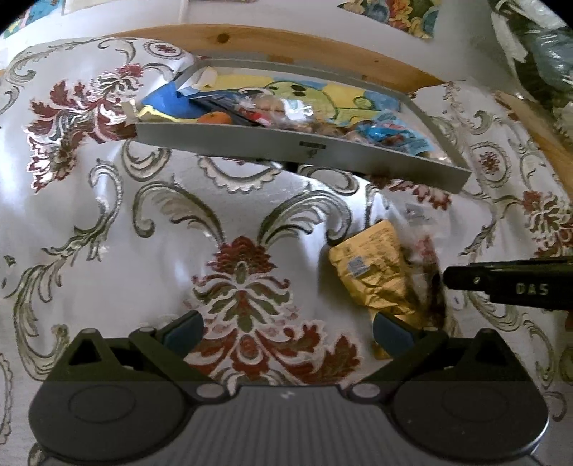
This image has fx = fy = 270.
dist the surface at (484, 103) to the surface at (306, 223): 423 mm
the surface at (434, 216) observed depth: 217 mm
range to the surface at (484, 103): 314 mm
the surface at (306, 223) vs the surface at (426, 161) closest: The surface at (306, 223)
nearer the camera, the surface at (220, 307) or the surface at (334, 173): The surface at (220, 307)
the surface at (150, 270) z-depth: 168 mm
the surface at (220, 307) → the surface at (434, 216) length: 198 mm
